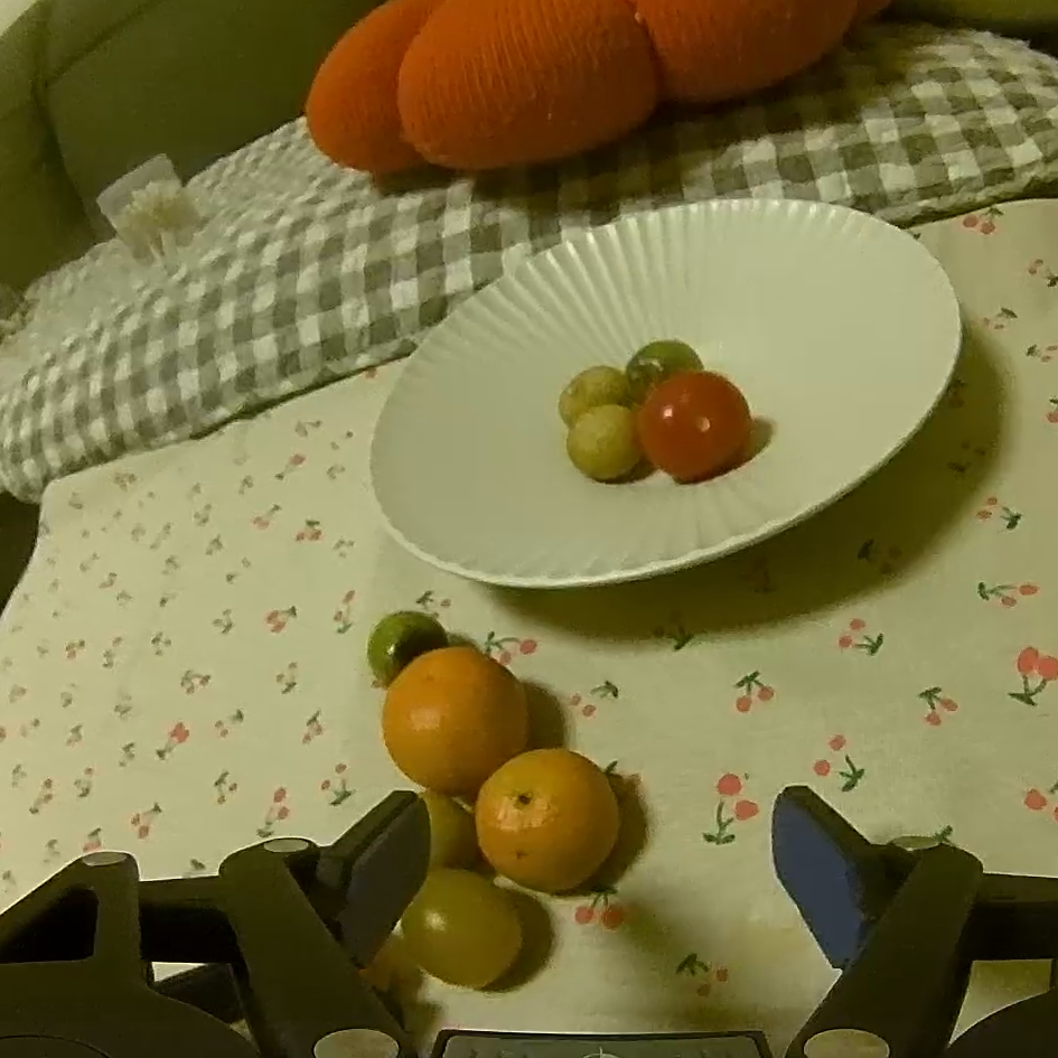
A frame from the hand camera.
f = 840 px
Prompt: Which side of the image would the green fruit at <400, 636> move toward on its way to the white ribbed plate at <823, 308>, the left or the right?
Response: right

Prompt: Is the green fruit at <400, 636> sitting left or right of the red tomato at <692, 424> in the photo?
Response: left

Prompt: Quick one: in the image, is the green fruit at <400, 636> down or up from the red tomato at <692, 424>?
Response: down

